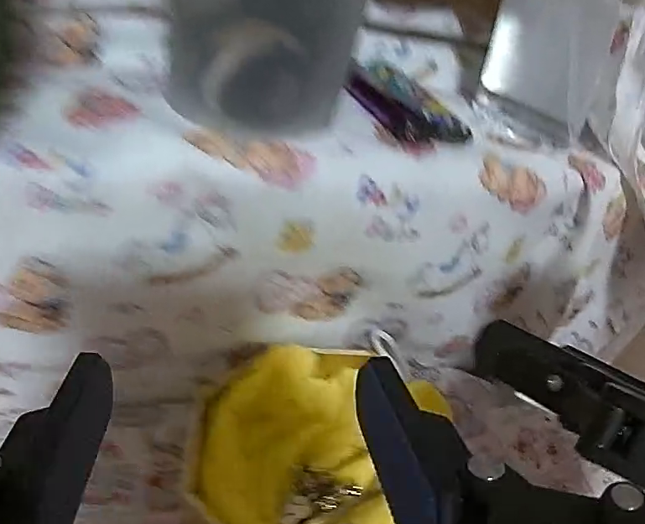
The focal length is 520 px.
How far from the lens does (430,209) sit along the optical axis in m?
0.220

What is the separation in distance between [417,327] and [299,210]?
0.116 meters

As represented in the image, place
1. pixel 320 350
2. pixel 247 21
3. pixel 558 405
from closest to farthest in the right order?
pixel 558 405 < pixel 247 21 < pixel 320 350

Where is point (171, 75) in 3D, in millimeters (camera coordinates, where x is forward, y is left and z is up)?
(193, 60, 76)

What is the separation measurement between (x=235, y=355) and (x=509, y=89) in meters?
0.217

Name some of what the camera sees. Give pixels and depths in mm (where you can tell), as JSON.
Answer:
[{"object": "frosted plastic tub", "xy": [267, 33], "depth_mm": 169}, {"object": "clear spray bottle", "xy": [560, 7]}]

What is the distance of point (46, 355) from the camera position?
194mm

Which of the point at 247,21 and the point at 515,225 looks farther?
the point at 515,225

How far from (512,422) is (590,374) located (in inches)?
6.98

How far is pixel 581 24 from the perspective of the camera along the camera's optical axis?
0.246 m

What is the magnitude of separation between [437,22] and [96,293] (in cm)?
25.7

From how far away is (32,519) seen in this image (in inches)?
2.47

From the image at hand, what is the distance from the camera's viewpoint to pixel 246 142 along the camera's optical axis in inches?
7.38

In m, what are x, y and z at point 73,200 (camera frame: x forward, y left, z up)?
(0.158, 0.084, 0.020)

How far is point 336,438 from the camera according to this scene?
239 mm

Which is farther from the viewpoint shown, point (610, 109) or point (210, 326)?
point (610, 109)

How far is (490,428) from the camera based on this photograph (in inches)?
11.57

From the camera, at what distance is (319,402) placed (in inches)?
9.92
